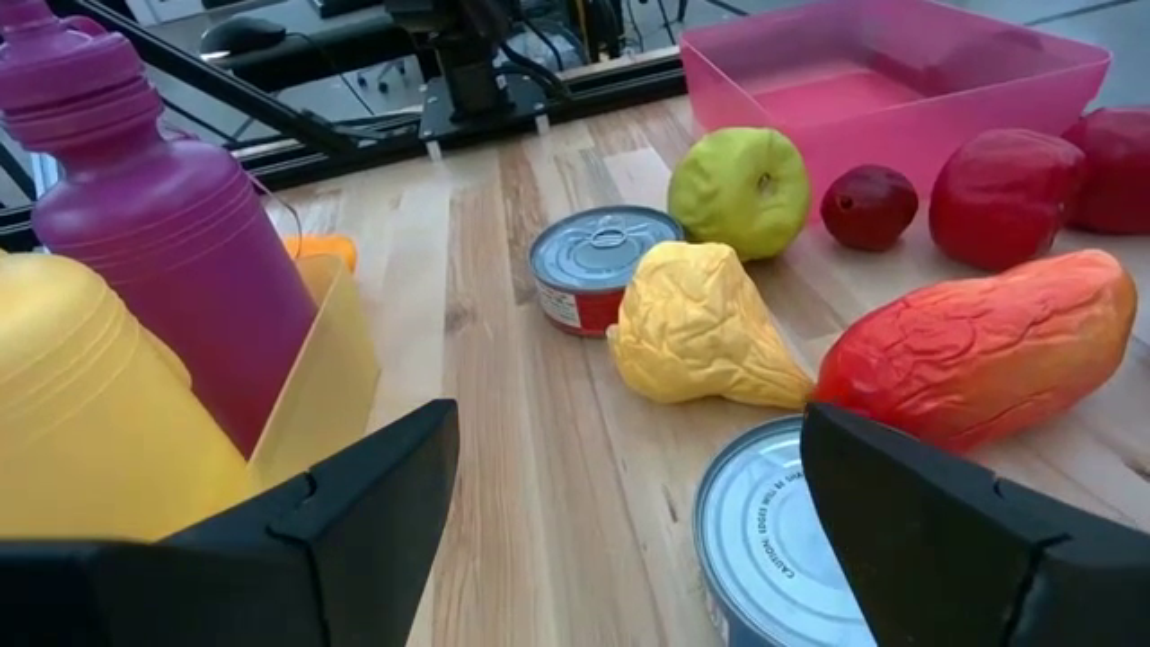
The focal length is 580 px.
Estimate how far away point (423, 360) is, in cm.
32.4
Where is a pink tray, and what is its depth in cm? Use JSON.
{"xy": [881, 78], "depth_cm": 52.0}
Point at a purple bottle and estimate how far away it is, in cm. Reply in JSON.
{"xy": [150, 212], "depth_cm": 19.9}
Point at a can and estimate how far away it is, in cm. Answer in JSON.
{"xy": [588, 250], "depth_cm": 32.2}
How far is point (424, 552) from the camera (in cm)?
8.9
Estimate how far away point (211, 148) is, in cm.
22.3
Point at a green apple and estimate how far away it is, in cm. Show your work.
Location: (741, 182)
Opposite edges: (679, 161), (805, 215)
Span in the image = √((805 - 679)² + (215 - 161)²) = 137 px
Real span ≈ 7.2 cm
Depth = focal length · real span / span in the image = 580 · 7.2 / 137 = 30.5 cm
